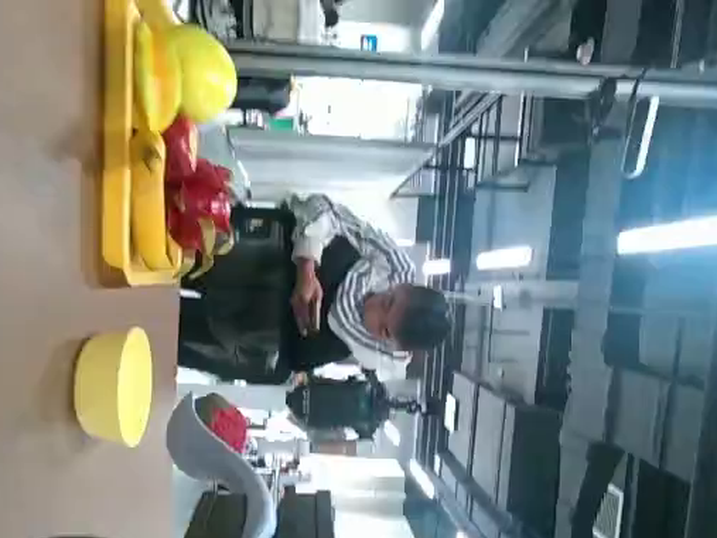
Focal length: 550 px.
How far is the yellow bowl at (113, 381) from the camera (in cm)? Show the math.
Actual span ≈ 10.1 cm
Edge pixels: (113, 333), (113, 441)
Apparent span = 441 − 333 = 108 px
Depth = focal length × actual span / apparent span = 550 × 10.1 / 108 = 51.4 cm
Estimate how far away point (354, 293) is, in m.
1.510
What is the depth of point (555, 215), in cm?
562.8
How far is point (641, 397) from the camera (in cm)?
374.0
